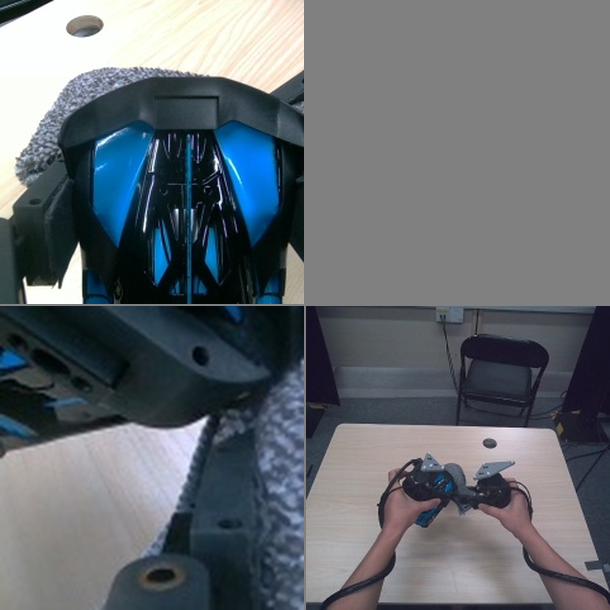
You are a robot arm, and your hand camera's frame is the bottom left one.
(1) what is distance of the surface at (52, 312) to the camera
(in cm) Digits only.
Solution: 8.7
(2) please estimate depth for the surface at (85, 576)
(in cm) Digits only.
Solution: 22.6
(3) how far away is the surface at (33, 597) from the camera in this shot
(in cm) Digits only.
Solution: 22.6
